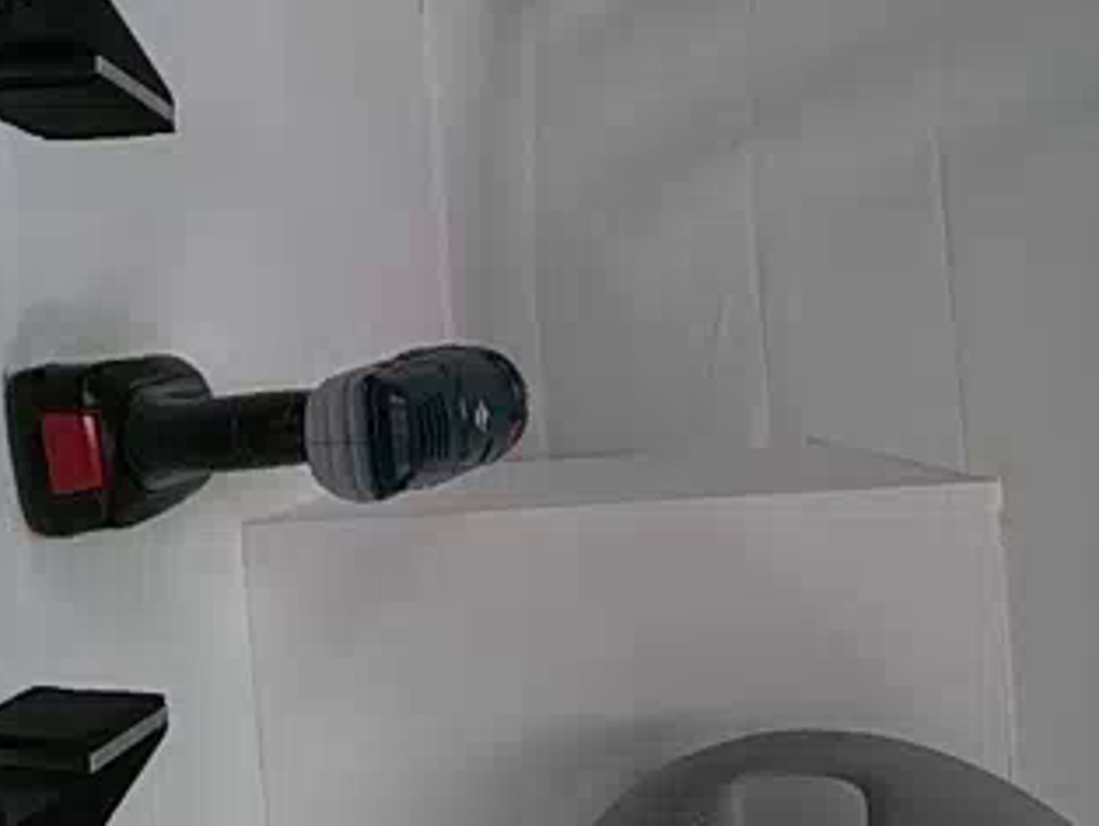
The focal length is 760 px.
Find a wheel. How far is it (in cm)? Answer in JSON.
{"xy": [957, 789], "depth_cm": 30.7}
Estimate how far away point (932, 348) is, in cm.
92.8
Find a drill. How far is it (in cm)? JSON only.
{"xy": [260, 428], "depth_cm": 26.9}
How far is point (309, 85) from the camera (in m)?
0.589
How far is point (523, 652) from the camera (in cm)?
40.7
